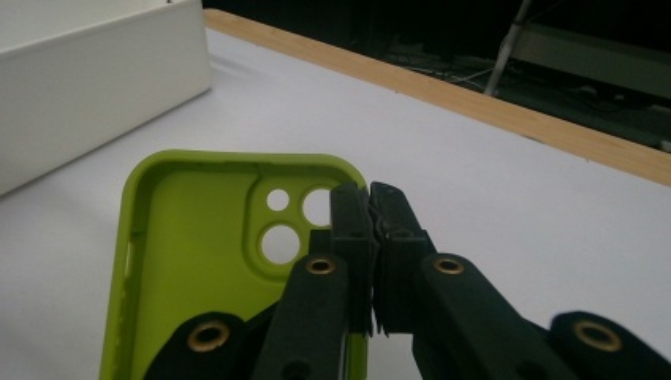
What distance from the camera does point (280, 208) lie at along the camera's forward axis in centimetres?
9.9

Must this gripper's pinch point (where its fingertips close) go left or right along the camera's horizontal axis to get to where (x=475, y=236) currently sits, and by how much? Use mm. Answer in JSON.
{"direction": "right", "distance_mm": 95}

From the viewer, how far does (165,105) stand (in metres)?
0.324

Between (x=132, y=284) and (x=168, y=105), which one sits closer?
(x=132, y=284)

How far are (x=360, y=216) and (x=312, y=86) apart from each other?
33.1cm

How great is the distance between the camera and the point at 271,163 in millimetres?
94

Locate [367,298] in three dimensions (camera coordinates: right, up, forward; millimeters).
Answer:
(7, -23, 74)

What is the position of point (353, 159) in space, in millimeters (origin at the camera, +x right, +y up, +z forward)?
(17, 27, 305)

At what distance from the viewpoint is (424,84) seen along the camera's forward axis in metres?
0.440

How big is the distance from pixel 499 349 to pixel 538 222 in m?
0.257

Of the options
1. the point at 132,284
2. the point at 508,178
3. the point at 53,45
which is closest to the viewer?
the point at 132,284

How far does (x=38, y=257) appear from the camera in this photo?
22.0cm

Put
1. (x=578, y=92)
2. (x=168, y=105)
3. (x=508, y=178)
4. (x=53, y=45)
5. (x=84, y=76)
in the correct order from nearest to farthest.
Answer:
(x=53, y=45)
(x=84, y=76)
(x=508, y=178)
(x=168, y=105)
(x=578, y=92)

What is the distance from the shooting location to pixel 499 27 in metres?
1.779

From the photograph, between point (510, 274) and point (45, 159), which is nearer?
point (510, 274)

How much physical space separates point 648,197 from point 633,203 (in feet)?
0.061

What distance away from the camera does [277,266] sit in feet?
0.314

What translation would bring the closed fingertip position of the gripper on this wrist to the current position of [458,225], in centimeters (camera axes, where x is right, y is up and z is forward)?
(8.4, -2.1, 14.7)

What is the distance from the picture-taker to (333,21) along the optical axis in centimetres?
144.2

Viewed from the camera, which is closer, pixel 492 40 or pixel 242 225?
pixel 242 225

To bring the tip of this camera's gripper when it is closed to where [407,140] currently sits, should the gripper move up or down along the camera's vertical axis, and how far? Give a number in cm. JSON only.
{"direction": "up", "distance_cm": 5.4}

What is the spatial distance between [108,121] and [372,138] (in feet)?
0.752

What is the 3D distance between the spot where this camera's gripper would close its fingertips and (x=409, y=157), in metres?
0.210

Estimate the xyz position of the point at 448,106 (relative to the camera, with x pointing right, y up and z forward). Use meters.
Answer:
(0.134, 0.097, 0.404)

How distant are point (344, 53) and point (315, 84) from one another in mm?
128

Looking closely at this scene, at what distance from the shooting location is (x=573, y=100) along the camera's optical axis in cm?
168.8

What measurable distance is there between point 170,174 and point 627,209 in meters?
0.341
